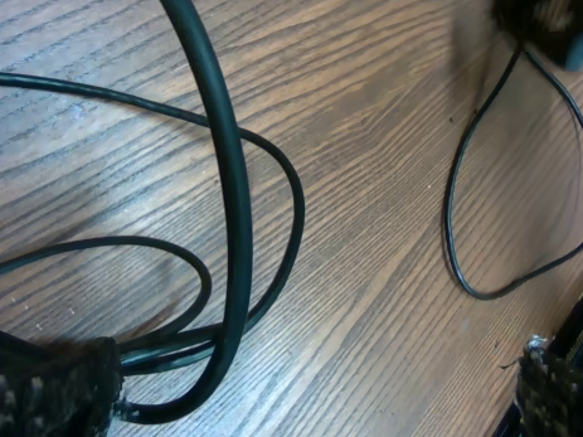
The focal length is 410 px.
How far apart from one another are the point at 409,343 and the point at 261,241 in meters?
0.14

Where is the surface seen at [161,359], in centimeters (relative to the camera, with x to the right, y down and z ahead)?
(-6.2, 6.7, 20.0)

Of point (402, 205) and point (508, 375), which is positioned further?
point (508, 375)

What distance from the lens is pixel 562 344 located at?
1.246ft

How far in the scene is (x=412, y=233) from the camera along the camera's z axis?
283 mm

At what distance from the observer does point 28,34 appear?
17.3cm

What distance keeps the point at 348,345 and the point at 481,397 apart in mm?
160

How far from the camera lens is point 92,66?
0.18 m

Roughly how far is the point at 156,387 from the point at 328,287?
10.7cm

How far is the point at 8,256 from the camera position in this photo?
173mm

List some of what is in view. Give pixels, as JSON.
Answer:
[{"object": "cables", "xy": [300, 210]}]

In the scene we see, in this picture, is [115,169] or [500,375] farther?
[500,375]

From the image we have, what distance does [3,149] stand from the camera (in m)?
0.17

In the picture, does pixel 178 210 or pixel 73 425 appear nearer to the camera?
pixel 73 425

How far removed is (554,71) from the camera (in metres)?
0.37

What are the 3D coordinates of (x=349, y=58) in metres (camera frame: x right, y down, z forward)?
(0.036, -0.099, 0.250)

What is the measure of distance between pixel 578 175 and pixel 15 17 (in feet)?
1.53

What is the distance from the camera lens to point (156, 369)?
199 millimetres
